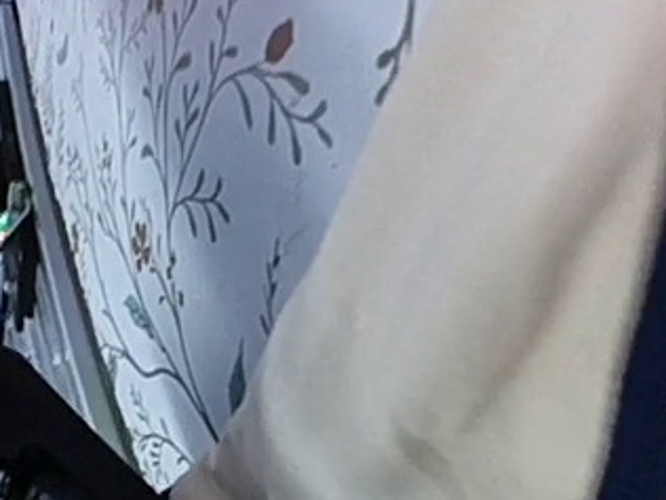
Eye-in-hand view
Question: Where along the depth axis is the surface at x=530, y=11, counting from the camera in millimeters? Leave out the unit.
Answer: 79

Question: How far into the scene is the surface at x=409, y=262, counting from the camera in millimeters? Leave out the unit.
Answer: 95

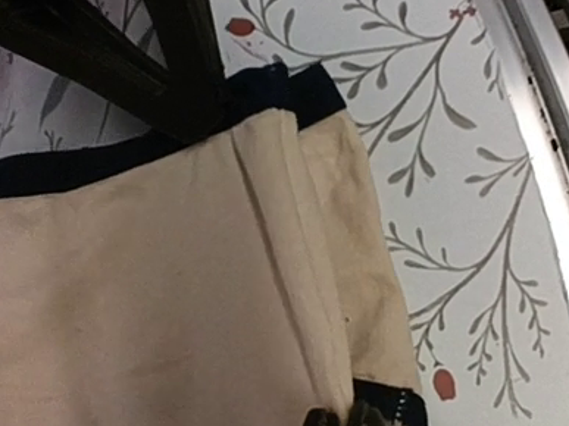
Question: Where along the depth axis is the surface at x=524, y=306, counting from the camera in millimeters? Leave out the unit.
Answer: 119

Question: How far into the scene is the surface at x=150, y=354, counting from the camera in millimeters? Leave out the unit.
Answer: 130

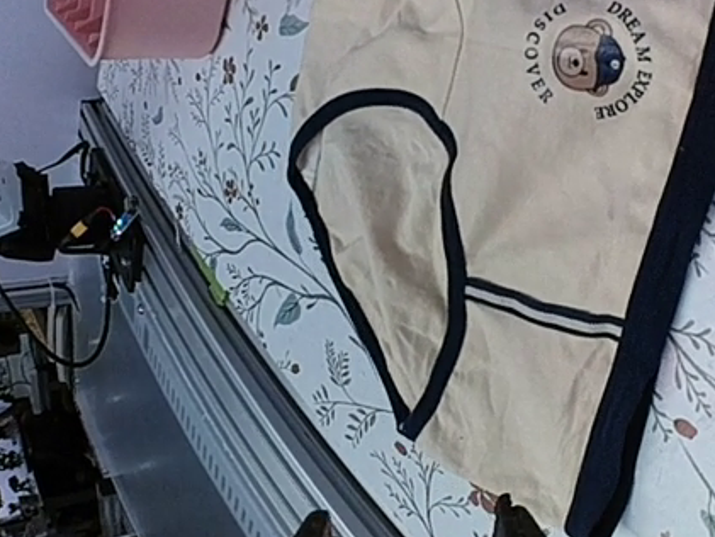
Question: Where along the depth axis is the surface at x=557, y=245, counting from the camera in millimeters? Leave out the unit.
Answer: 185

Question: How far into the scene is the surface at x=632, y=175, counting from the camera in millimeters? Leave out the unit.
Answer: 160

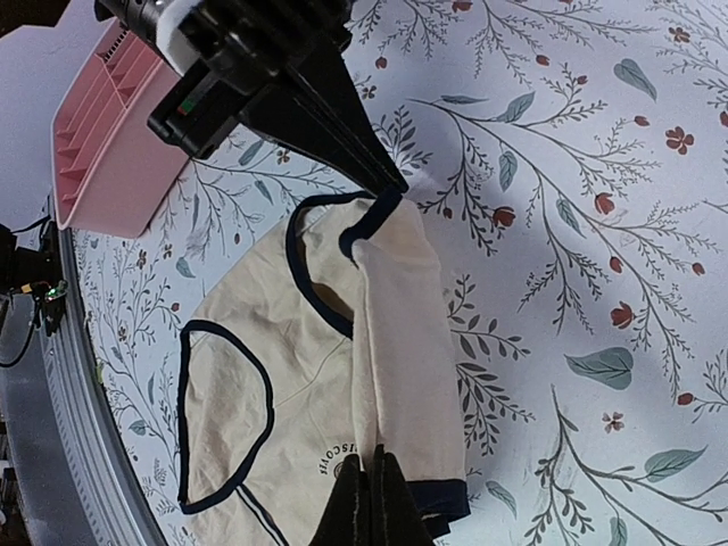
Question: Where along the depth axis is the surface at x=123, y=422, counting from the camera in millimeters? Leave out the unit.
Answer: 307

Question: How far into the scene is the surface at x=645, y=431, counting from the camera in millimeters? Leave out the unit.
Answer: 136

